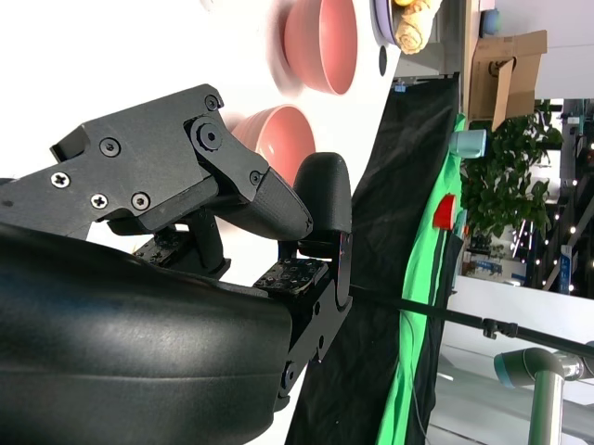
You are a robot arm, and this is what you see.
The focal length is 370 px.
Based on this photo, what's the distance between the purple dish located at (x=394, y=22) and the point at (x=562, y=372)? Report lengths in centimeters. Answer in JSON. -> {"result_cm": 110.8}
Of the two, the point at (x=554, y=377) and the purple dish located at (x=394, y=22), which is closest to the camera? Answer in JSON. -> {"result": "purple dish located at (x=394, y=22)"}
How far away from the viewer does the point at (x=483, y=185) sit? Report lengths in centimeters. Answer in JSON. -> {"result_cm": 298.5}
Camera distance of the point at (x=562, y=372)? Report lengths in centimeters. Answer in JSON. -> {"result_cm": 108.7}
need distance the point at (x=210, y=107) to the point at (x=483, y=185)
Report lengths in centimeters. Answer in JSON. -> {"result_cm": 328.3}
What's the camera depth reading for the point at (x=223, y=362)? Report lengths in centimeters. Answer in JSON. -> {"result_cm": 7.2}
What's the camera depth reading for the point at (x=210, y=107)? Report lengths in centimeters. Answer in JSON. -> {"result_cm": 9.2}
